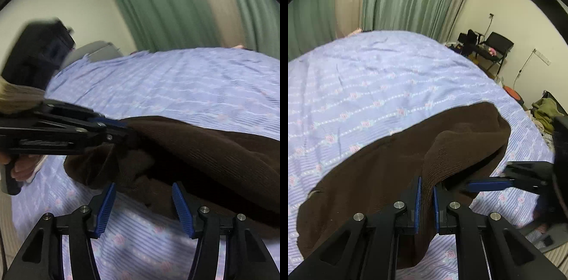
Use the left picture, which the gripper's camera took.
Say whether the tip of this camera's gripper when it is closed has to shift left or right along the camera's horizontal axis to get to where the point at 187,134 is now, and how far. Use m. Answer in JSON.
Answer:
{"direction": "right", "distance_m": 0.039}

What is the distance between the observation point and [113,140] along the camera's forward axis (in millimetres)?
111

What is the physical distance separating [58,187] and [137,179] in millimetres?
285

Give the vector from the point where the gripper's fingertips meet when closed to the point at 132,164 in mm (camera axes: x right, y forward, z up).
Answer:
(-13, 15, 18)

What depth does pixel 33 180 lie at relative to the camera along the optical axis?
1.292 ft

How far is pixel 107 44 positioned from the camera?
4.478 ft

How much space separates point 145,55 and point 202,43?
3.141 ft

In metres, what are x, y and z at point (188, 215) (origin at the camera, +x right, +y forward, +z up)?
(0.028, 0.064, -0.043)

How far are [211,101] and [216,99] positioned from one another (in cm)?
1.7

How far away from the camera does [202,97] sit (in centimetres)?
31.7

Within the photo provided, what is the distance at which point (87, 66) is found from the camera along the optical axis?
93.7 centimetres

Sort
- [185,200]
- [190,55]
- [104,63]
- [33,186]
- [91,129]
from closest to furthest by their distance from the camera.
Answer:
[185,200]
[91,129]
[33,186]
[190,55]
[104,63]

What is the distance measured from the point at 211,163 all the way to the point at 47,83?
0.584ft

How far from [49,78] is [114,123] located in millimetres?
89

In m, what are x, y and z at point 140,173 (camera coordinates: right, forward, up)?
(0.000, 0.143, -0.036)

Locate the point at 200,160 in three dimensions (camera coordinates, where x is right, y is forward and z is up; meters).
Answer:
(0.051, 0.103, -0.017)

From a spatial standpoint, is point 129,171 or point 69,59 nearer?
point 129,171

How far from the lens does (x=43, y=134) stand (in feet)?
0.24

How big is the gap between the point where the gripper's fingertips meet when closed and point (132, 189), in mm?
23

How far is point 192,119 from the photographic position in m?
0.28

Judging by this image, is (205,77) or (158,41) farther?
(158,41)

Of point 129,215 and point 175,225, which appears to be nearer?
point 175,225

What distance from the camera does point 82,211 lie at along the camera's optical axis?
6.6cm

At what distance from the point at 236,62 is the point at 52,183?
902 mm

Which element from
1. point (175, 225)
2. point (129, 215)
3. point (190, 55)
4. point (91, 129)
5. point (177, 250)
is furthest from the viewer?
point (190, 55)

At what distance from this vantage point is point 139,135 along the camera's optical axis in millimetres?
129

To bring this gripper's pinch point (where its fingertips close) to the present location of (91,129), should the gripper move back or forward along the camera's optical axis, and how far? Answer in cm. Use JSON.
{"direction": "back", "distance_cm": 2.3}
